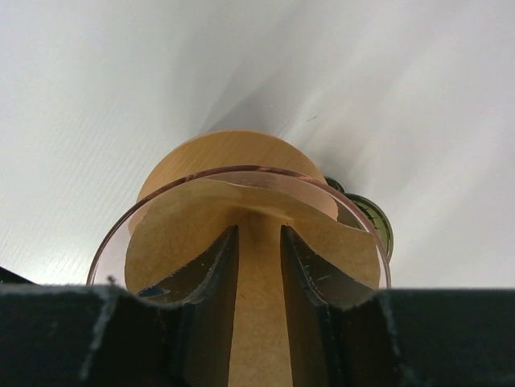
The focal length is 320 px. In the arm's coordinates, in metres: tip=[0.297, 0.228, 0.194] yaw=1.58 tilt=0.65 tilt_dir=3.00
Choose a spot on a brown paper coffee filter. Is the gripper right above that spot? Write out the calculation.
Brown paper coffee filter: pixel (179, 226)
Going straight down, the gripper lands at: (256, 224)
Offset right in the picture ≈ -0.033 m
Offset up in the picture ≈ 0.011 m
Picture right, in the arm's axes = (cos(yaw), sin(yaw)) = (cos(1.58), sin(1.58)) = (-0.009, 1.000)
Picture up, in the arm's axes = (-sin(yaw), cos(yaw)) = (-1.000, -0.009)
Move = offset right × picture right + offset up × picture up = -0.033 × (-0.009, 1.000) + 0.011 × (-1.000, -0.009) = (-0.011, -0.033) m
Goal = tip + move = (0.297, 0.228) + (-0.011, -0.033) = (0.286, 0.195) m
Distance to move = √((-0.011)² + (-0.033)²) = 0.035 m
Lined up (within 0.02 m)? 0.035 ≥ 0.02, so no
